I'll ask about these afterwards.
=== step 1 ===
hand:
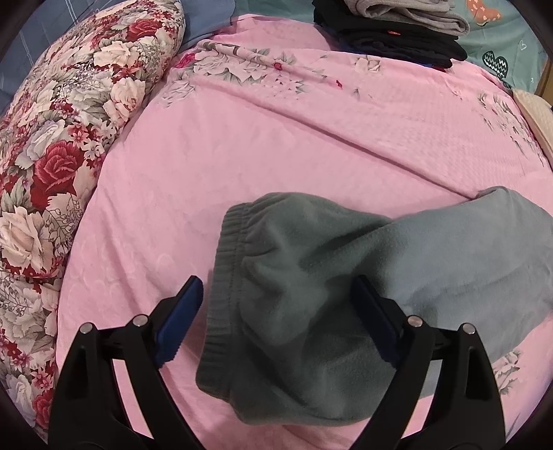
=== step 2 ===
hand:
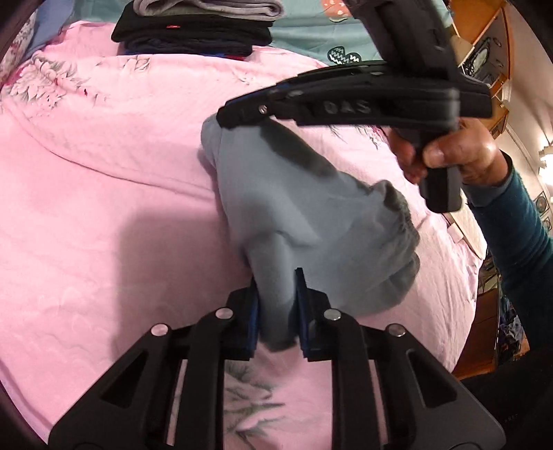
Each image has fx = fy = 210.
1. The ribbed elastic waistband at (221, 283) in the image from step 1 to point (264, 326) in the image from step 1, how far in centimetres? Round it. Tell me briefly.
Best guess: 3 cm.
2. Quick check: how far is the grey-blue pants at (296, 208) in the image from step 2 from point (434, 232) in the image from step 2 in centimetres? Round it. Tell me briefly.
I get 39 cm.
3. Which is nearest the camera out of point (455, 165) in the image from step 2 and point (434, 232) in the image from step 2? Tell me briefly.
Point (455, 165) in the image from step 2 is nearer the lens.
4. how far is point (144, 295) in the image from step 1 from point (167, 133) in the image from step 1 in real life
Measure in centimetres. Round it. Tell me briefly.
Straight line: 17 cm.
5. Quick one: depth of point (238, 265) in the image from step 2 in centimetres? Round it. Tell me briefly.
Close to 15 cm.
